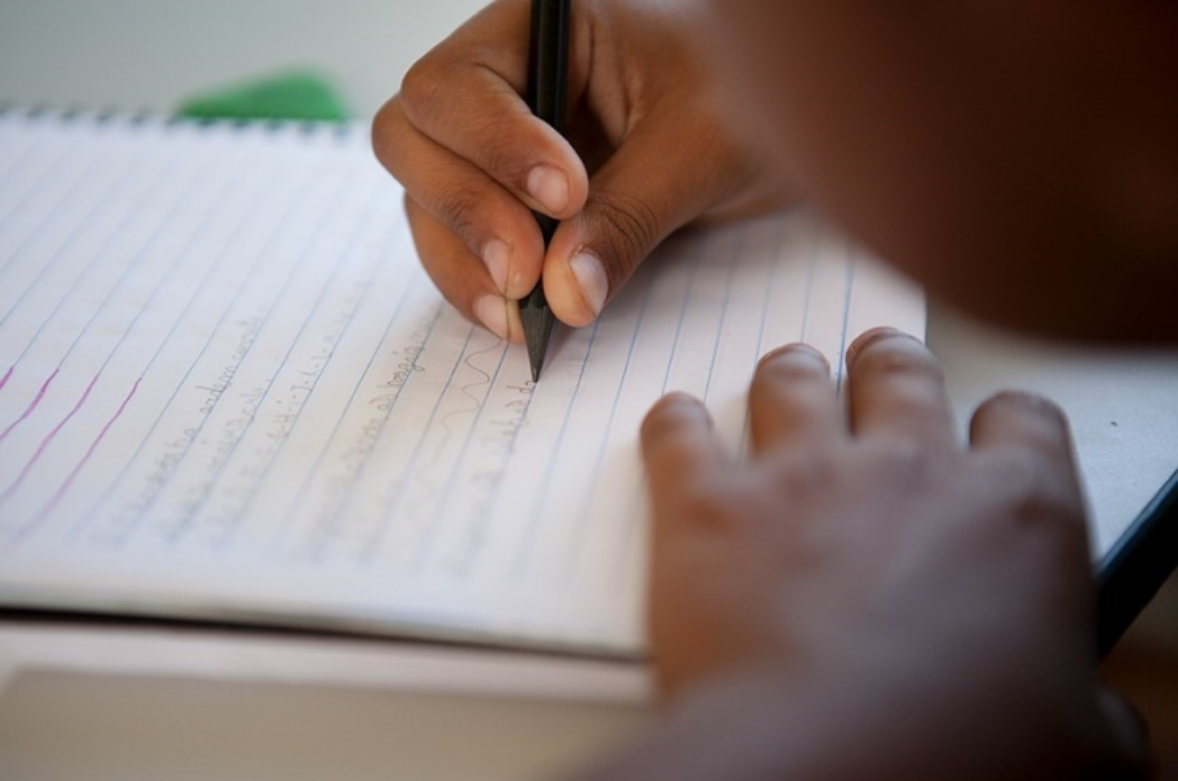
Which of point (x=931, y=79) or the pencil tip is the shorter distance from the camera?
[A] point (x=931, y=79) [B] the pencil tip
A
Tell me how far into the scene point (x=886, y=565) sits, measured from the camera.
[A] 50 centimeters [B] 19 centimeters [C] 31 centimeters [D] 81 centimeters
C
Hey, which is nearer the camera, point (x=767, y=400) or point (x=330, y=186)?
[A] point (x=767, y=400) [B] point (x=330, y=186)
A
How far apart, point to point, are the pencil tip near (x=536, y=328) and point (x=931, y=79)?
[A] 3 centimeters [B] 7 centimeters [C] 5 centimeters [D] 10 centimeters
D
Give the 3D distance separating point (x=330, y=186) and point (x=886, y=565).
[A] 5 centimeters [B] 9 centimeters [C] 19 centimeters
C
